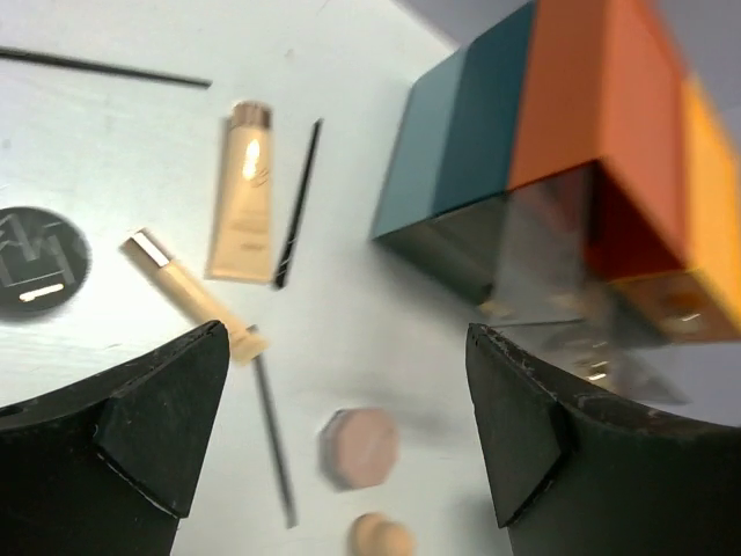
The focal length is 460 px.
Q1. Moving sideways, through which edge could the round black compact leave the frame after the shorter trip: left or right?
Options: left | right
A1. left

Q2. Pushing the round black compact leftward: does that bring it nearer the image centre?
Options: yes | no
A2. no

